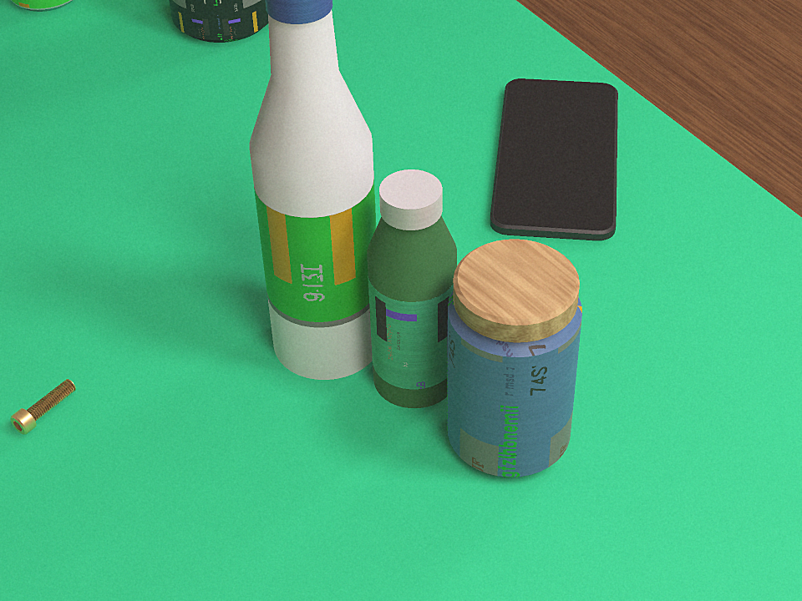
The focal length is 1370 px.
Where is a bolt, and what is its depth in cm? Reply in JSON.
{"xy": [41, 407], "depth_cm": 72.0}
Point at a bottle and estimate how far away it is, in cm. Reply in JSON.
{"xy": [313, 198], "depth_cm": 65.4}
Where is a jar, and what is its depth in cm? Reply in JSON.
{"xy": [512, 356], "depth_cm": 62.3}
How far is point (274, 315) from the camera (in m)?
0.73
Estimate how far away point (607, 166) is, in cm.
85.7
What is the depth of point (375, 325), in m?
0.70
